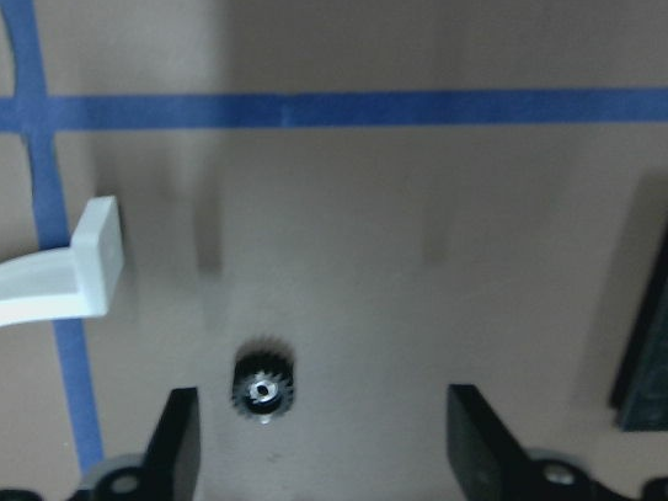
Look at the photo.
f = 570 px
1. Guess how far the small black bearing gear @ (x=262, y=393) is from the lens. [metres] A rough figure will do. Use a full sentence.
From the lens, the small black bearing gear @ (x=262, y=393) is about 0.19 metres away.
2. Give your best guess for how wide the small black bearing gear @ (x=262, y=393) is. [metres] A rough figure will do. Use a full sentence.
From the image, the width of the small black bearing gear @ (x=262, y=393) is estimated at 0.02 metres.
